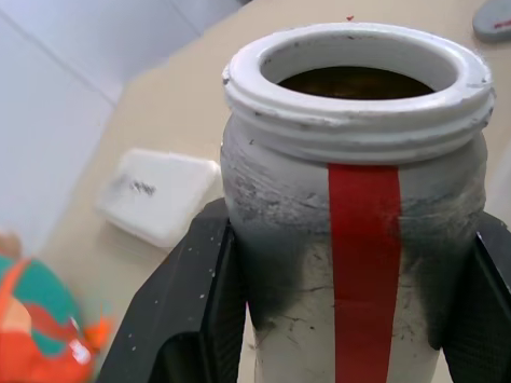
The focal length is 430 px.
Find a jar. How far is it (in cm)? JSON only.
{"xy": [356, 196], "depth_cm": 5.8}
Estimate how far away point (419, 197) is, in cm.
5.9
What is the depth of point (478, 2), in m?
0.37
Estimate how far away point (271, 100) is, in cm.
5.7
